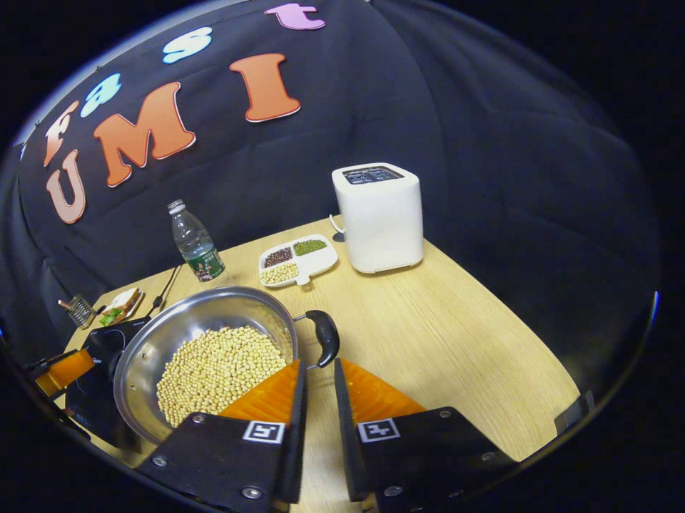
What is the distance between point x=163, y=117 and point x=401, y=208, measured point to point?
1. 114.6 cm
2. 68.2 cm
2
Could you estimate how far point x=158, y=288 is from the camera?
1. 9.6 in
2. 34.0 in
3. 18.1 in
3
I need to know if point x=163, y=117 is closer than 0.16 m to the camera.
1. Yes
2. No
2
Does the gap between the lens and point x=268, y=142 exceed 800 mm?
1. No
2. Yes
1
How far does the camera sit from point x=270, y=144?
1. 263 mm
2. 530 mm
2
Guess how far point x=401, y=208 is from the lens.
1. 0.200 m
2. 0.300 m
2
